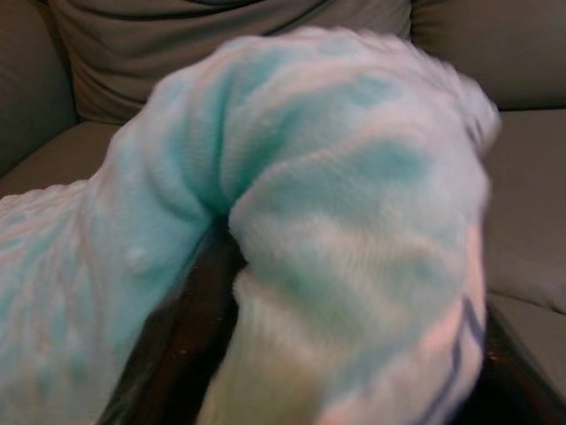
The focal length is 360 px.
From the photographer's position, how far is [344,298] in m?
0.05

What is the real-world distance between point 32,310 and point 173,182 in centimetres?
6.8

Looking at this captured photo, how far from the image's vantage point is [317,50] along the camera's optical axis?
0.231ft

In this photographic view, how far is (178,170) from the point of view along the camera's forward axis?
3.25 inches

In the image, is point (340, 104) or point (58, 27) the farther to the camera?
point (58, 27)

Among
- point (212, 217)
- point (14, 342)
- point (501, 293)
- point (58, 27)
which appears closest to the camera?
point (212, 217)

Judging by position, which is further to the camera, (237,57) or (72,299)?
(72,299)

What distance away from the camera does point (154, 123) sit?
0.09 metres

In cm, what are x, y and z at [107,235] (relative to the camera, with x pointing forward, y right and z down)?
(8.9, -4.3, 0.7)

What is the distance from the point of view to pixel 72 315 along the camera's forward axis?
0.319 ft

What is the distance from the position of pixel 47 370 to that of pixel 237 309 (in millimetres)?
75

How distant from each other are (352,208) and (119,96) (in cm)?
55.7

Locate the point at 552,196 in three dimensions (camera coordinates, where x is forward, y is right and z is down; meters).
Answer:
(0.331, 0.247, -0.012)

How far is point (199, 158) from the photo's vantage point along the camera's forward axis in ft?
0.26

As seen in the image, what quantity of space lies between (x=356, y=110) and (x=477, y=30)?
49.0cm

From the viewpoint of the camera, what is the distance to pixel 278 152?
0.217 feet

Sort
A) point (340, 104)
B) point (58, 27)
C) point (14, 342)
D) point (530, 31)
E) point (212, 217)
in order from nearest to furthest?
point (340, 104), point (212, 217), point (14, 342), point (530, 31), point (58, 27)

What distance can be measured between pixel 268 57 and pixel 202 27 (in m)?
0.46

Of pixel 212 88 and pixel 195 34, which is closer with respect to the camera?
pixel 212 88

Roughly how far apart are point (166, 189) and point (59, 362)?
58mm

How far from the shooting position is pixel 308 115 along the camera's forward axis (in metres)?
0.06

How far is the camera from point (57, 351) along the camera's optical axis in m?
0.10

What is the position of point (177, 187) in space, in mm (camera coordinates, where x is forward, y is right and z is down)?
(83, -24, -5)
